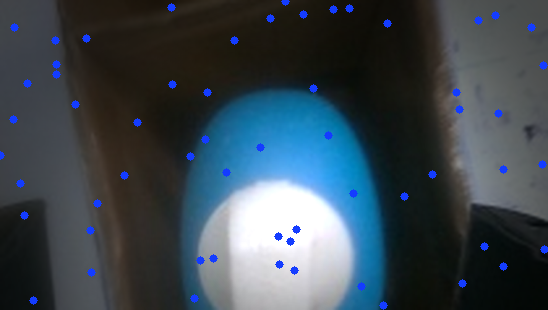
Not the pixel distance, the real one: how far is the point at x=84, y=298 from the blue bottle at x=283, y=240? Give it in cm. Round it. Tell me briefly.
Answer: 25 centimeters
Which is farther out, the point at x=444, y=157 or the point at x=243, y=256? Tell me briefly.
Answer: The point at x=444, y=157 is the more distant one.
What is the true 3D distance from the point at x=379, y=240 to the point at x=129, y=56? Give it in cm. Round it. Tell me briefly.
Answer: I'd say 9 centimeters.
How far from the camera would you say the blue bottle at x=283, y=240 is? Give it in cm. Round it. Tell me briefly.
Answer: It's about 11 centimeters away.
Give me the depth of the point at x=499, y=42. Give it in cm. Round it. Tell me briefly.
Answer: It's roughly 32 centimeters from the lens.
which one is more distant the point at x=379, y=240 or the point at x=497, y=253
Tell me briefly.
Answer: That would be the point at x=379, y=240.
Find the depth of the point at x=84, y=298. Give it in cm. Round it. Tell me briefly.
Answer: That's 32 centimeters.
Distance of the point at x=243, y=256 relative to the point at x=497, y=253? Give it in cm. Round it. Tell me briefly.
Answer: Roughly 5 centimeters.
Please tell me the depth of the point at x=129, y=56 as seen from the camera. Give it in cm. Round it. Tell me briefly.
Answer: 17 centimeters.
